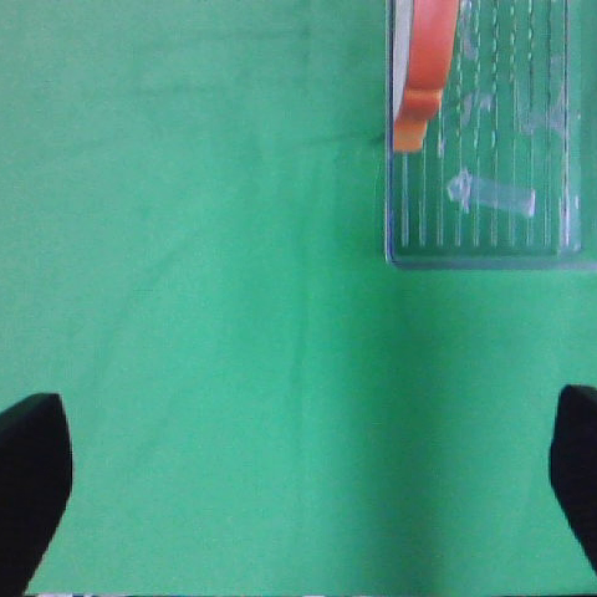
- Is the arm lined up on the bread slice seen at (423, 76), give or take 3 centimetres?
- no
